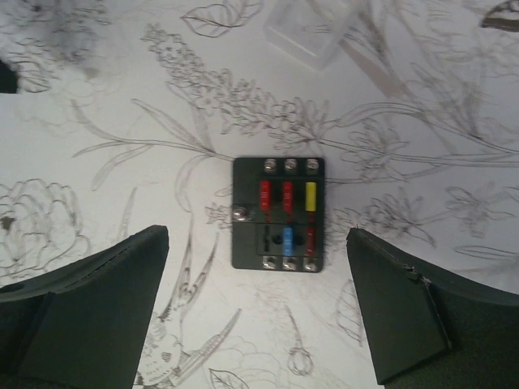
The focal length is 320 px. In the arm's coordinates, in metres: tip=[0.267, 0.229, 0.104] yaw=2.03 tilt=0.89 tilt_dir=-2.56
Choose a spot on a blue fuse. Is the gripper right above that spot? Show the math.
Blue fuse: at (287, 232)
Where the gripper would land: (270, 222)
Error right in the image ≈ 0.013 m
Error up in the image ≈ -0.006 m
Image right, in the arm's axes = (cos(yaw), sin(yaw)) = (cos(2.03), sin(2.03)) = (-0.443, 0.896)
Image up, in the arm's axes = (-sin(yaw), cos(yaw)) = (-0.896, -0.443)
Move = error right × image right + error up × image up = 0.013 × (-0.443, 0.896) + (-0.006) × (-0.896, -0.443) = (0.000, 0.014) m
Goal = tip + move = (0.267, 0.229) + (0.000, 0.014) = (0.267, 0.243) m
Length of the move = √(0.000² + 0.014²) = 0.014 m
Lined up (within 0.02 m)? 0.014 < 0.02, so yes
